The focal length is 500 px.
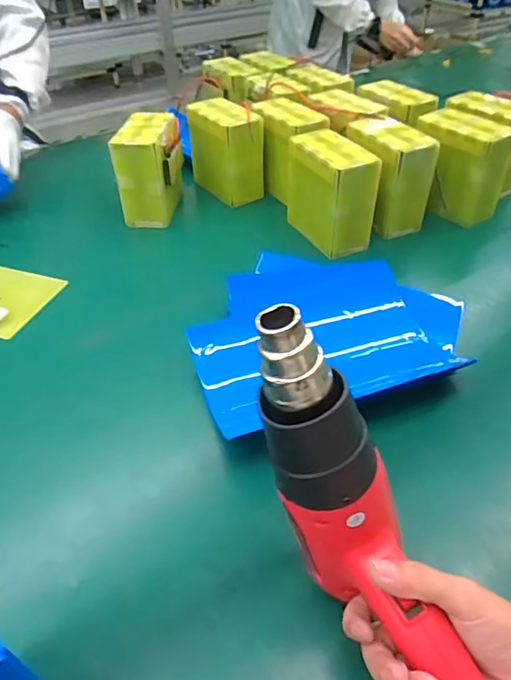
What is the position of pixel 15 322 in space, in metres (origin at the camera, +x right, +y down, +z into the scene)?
(-0.322, -0.024, 0.667)

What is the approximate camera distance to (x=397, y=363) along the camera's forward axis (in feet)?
1.798

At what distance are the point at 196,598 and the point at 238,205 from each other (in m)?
0.660

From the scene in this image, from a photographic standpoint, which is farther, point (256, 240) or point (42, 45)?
point (42, 45)

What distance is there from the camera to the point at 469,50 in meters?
1.601

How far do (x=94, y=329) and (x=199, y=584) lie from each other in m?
0.369

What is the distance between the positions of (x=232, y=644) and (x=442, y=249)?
0.681m

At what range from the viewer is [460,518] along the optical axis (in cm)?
44.5

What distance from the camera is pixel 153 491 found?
1.652 feet

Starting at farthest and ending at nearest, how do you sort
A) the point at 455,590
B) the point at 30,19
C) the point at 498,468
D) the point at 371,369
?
the point at 30,19 → the point at 371,369 → the point at 498,468 → the point at 455,590

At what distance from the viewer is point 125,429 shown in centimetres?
56.7

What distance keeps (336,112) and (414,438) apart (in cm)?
59.8

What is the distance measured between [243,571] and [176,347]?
0.303 m

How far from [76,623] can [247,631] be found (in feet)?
0.440

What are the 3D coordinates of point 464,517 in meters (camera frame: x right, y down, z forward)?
(0.187, 0.159, 0.445)

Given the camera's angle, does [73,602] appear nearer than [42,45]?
Yes

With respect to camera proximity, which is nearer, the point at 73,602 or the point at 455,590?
the point at 455,590

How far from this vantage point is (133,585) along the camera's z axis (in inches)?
16.56

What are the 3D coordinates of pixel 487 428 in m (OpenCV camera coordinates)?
(0.244, 0.093, 0.525)

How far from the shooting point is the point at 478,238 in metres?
0.836

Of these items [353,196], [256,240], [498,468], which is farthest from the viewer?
[256,240]

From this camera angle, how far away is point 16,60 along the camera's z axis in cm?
93.4

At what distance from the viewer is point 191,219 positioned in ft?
2.908
